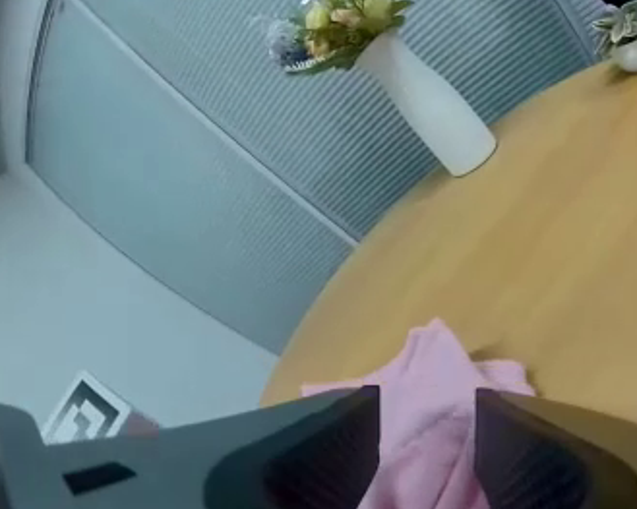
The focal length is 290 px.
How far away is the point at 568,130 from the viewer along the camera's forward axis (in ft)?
0.787

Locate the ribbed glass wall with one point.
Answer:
(167, 74)

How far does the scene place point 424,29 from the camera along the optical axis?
2.207 feet

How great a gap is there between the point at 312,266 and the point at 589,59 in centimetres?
133.6

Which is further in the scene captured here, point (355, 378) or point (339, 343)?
point (339, 343)

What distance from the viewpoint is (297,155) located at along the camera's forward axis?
3.455ft

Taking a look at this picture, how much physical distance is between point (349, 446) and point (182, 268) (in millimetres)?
1708

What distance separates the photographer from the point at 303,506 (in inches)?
2.55

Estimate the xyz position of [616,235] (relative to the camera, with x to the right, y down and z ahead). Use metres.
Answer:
(0.201, -0.013, 0.130)

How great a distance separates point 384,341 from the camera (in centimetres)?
31.4

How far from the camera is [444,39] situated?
2.196 ft

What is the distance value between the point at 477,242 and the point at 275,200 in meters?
0.999

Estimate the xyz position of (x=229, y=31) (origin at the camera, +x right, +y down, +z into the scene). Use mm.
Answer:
(-336, -696, 850)

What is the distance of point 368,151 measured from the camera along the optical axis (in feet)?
3.160

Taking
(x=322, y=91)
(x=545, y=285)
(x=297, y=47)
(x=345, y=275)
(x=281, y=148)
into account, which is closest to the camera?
(x=545, y=285)

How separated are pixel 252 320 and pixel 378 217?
1019mm

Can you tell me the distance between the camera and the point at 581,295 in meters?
0.136

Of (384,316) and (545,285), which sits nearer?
(545,285)
